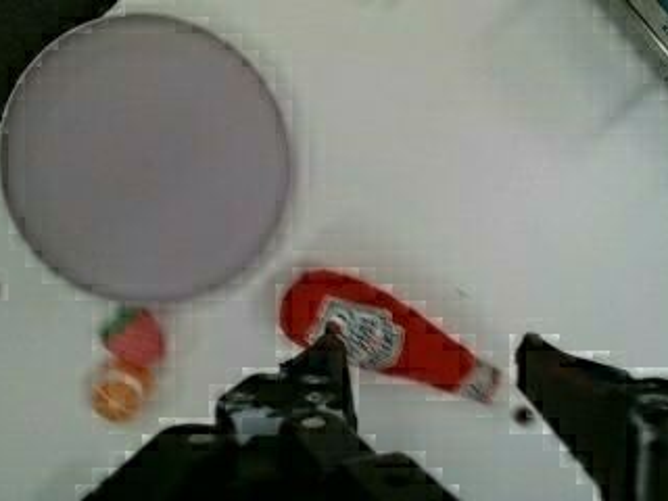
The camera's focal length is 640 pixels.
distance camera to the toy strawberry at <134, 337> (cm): 52.7
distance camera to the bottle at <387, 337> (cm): 52.1
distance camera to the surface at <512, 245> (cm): 55.9
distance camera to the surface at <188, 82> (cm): 49.8
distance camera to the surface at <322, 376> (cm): 13.4
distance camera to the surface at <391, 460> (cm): 9.1
